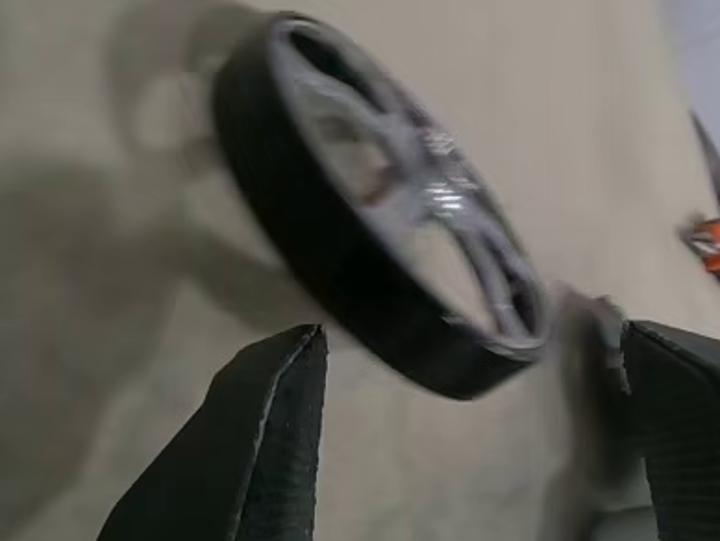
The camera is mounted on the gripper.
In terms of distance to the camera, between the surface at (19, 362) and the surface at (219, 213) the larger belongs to the surface at (219, 213).
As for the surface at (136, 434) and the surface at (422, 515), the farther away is the surface at (422, 515).
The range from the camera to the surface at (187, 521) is 6.6 centimetres.
